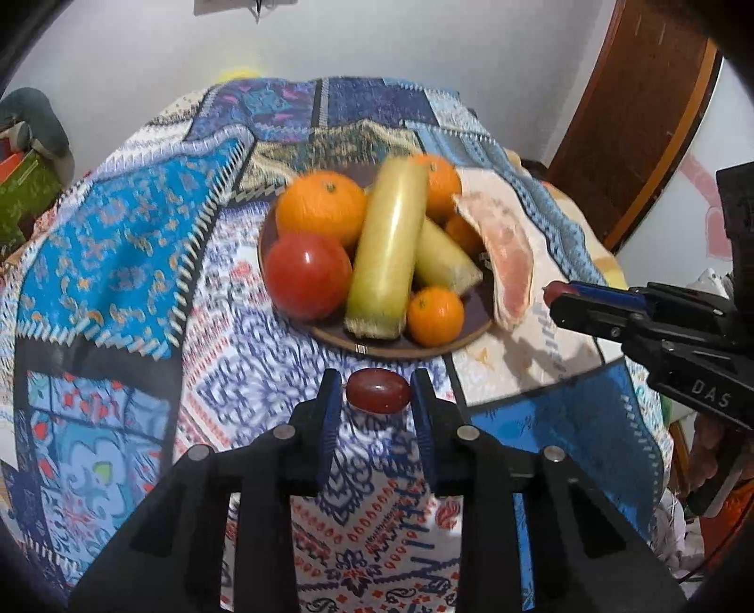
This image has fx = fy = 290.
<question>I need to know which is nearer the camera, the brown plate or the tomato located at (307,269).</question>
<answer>That's the tomato.</answer>
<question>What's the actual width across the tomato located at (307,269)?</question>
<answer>Something like 4.6 centimeters.</answer>
